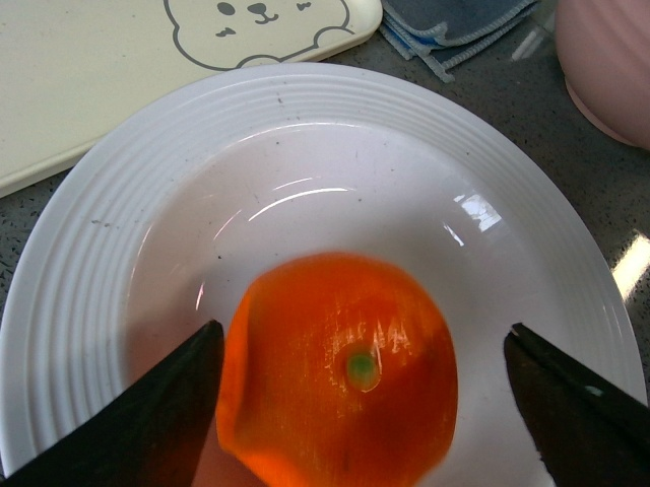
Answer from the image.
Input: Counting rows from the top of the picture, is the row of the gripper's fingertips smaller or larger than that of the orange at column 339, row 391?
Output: smaller
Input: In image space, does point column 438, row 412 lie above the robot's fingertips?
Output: no
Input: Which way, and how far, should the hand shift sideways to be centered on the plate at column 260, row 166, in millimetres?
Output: 35 mm to the left
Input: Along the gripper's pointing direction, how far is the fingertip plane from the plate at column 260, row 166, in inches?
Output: 3.3 in
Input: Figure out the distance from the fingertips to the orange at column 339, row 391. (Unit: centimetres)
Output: 1.4 cm
